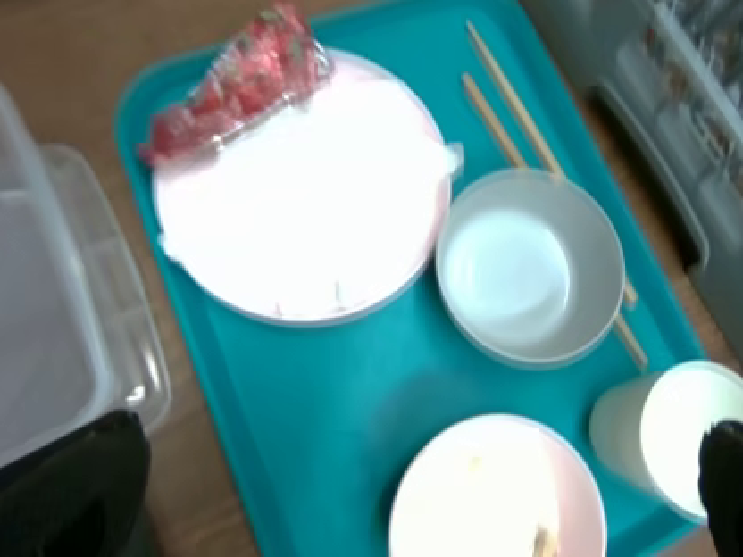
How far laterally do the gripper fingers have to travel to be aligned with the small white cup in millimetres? right by 121 mm
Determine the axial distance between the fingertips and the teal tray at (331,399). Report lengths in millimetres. 206 mm
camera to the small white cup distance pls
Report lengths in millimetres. 302 mm
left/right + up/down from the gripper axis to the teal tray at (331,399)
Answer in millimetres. left by 59 mm / down by 175 mm
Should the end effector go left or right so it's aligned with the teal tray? left
